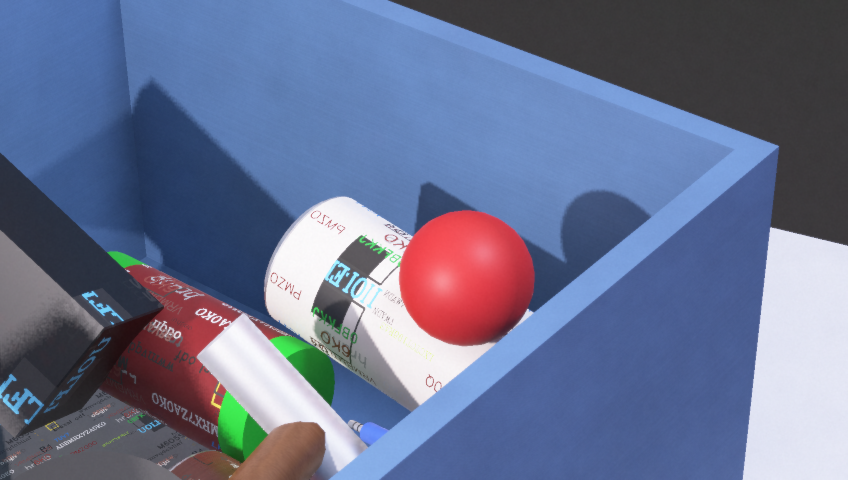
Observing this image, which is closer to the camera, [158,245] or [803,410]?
[803,410]

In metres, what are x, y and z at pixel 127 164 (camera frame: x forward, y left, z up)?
(1.133, 0.165, 0.042)

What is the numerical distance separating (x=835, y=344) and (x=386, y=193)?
271 millimetres

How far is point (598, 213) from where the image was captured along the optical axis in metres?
0.929

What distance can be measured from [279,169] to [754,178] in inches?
11.73

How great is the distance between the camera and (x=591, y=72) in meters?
2.764

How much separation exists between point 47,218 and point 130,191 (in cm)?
21.5

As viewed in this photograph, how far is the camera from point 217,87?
3.484 feet

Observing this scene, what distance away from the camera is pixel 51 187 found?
3.575 feet

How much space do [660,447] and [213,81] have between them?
12.99 inches

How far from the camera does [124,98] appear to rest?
1.111 meters

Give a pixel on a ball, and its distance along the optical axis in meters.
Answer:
[466,278], 0.824 meters

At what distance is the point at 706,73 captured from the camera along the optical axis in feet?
9.053

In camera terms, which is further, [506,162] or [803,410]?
[803,410]

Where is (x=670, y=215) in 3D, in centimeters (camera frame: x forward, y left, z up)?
(82.0, -9.9, 1.0)

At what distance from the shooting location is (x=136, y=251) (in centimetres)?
116.6

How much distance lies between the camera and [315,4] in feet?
3.230

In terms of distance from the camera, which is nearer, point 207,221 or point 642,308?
point 642,308
